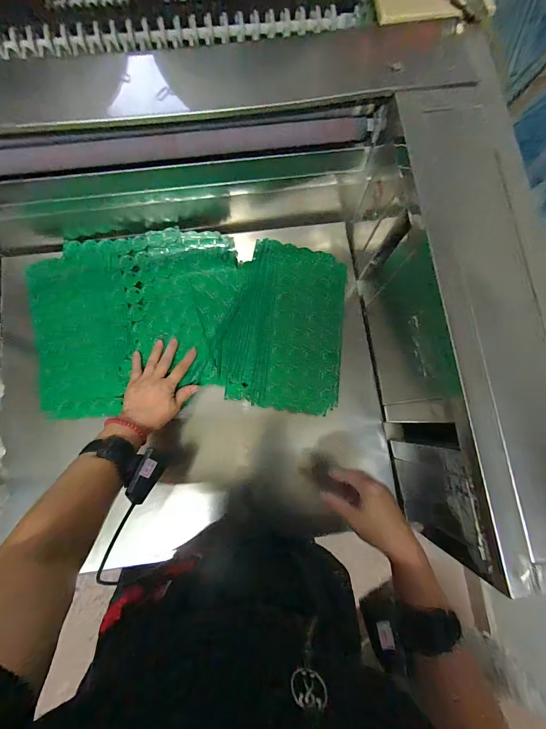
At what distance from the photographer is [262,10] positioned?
0.502 meters

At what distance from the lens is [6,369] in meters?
0.594

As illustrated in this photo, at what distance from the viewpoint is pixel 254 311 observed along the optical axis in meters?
0.591

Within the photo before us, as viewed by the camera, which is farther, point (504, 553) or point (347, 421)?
point (347, 421)

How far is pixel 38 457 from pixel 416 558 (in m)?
0.624

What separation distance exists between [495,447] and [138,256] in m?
0.625

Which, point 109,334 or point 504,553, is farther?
point 109,334

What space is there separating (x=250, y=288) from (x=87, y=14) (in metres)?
0.466

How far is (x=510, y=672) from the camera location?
41.81 inches

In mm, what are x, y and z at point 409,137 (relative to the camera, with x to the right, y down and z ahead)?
(262, -438, 626)

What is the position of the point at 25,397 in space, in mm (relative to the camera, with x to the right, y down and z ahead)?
(-456, 61, 598)

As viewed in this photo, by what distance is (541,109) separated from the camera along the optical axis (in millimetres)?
1235

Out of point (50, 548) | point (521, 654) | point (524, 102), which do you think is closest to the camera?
point (50, 548)

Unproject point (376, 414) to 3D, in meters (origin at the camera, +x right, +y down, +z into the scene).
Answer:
(0.196, 0.094, 0.617)

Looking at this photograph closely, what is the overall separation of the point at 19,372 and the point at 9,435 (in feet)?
0.375

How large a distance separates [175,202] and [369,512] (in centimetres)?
61.2

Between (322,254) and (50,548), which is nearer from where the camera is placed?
(50,548)

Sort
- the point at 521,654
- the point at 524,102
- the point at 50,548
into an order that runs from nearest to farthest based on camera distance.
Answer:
the point at 50,548, the point at 521,654, the point at 524,102

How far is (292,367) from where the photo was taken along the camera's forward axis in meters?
0.571

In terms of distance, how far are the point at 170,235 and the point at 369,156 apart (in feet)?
1.223

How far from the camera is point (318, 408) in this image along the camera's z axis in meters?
0.557

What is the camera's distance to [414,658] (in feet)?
1.123

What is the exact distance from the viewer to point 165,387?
1.682 feet
